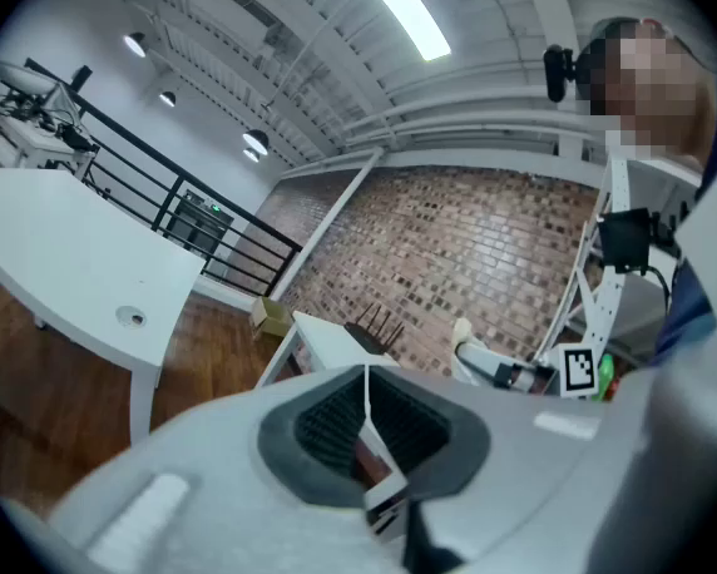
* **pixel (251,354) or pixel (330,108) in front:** pixel (251,354)
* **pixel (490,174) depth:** 1.14 m
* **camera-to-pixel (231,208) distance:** 1.50 m
